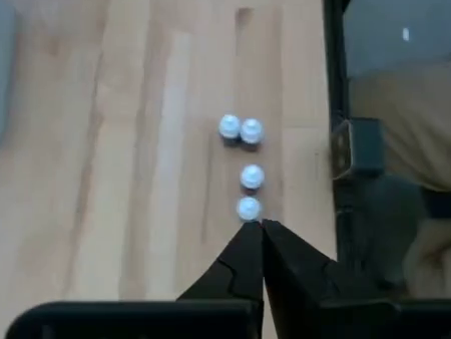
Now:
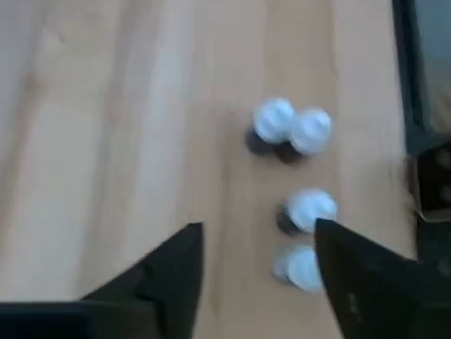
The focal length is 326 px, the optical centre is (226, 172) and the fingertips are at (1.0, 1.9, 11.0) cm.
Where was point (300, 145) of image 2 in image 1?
[247, 140]
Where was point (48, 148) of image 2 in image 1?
[106, 154]
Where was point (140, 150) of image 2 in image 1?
[158, 151]
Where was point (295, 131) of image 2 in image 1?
[241, 133]
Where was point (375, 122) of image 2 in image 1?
[309, 119]
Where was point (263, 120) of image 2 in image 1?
[223, 128]
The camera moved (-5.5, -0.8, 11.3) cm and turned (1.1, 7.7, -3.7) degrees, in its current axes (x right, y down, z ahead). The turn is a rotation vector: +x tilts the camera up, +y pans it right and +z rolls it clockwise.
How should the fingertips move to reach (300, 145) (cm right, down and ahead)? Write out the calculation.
Match in image 1: (247, 140)
Lens distortion: small
Corrected for the turn = (247, 140) rotated by (-1.1, -7.7, 3.7) degrees = (205, 146)
Shift in x = 205 - 300 = -95 px
Pixels from centre = 205 - 226 = -21 px
Depth = (focal length × move right - pixels from centre × move ahead) / shift = (326 × (-5.5) - (-21) × 11.3) / (-95) = (-1793 - (-237.3)) / (-95) = -1555.7 / (-95) = 16.4 cm
Right of the camera = (x - centre x) × depth / focal length = (300 - 226) × 16.4 / 326 = 3.7 cm
Down from the camera = (y - centre y) × depth / focal length = (145 - 172) × 16.4 / 326 = -1.4 cm
From the fingertips = (right, down, depth) - fingertips = (3.7, -1.4, 16.4) - (1.0, 1.9, 11.0) = (2.7, -3.3, 5.4) cm
Is that point where the fingertips would close? no
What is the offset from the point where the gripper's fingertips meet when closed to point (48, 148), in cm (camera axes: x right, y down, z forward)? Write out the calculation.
Match in image 1: (106, 154)
Lens distortion: small
Corrected for the turn = (106, 154) rotated by (-1.1, -7.7, 3.7) degrees = (55, 150)
Shift in x = 55 - 48 = 7 px, too small to triangulate
Depth ≈ 17.5 cm
Right of the camera = (x - centre x) × depth / focal length = (48 - 226) × 17.5 / 326 = -9.6 cm
Down from the camera = (y - centre y) × depth / focal length = (148 - 172) × 17.5 / 326 = -1.3 cm
From the fingertips = (right, down, depth) - fingertips = (-9.6, -1.3, 17.5) - (1.0, 1.9, 11.0) = (-10.6, -3.2, 6.5) cm
Is that point where the fingertips would close? no
